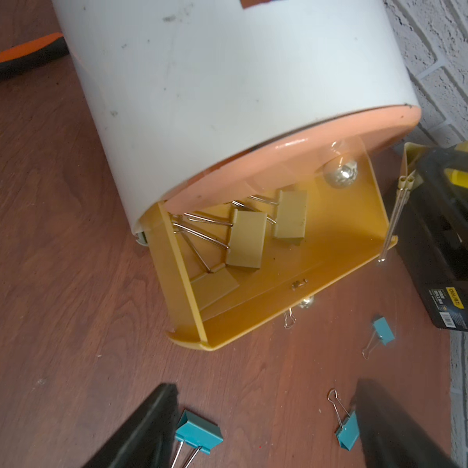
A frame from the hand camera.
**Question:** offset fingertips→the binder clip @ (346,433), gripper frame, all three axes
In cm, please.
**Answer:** 12.1 centimetres right / 35.6 centimetres down / 17.9 centimetres forward

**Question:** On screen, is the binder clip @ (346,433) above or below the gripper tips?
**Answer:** below

